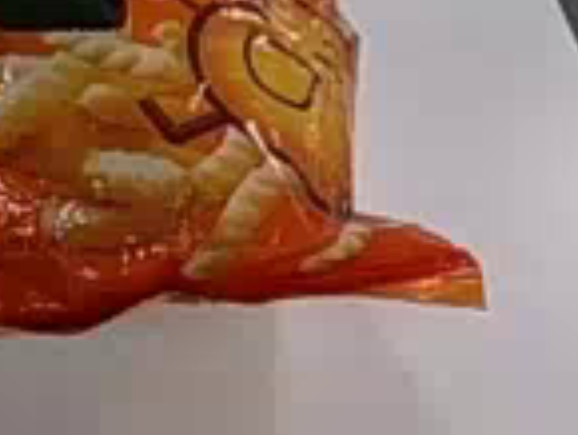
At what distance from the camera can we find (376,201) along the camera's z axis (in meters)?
0.365

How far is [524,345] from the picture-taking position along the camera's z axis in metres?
0.371

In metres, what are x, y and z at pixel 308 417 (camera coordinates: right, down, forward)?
(0.007, 0.067, 0.290)

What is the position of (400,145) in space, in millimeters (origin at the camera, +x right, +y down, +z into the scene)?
(51, -32, 393)

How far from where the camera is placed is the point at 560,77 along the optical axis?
51.4 cm

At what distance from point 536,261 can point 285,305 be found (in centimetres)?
15.5

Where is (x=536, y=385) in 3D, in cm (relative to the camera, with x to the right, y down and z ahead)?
(10.7, 7.3, 36.2)

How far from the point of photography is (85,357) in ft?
0.867

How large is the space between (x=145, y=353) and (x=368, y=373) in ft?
0.276

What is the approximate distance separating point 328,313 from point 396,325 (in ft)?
0.104

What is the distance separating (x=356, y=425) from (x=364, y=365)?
0.079 feet

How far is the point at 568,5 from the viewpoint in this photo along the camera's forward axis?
2421 mm

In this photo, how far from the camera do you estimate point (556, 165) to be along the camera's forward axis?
0.461 metres

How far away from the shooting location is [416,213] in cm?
37.4

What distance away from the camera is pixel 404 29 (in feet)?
1.448

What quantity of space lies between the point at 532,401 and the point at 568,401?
24 millimetres

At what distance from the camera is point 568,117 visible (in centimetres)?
49.4

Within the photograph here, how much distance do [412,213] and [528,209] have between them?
0.084 m
